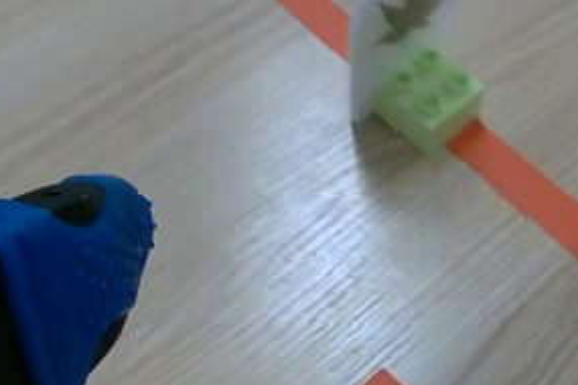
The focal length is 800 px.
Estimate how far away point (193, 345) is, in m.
0.270
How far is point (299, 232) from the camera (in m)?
0.293
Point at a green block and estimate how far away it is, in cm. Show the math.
Position in the image: (430, 100)
Edges: (401, 135), (457, 68)
Size in pixels = sqrt((457 - 401)^2 + (135 - 68)^2) = 87 px
Real size ≈ 3.4 cm
Distance from the camera = focal length * real size / size in pixels = 800 * 3.4 / 87 = 31.3 cm
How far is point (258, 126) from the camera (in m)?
0.319
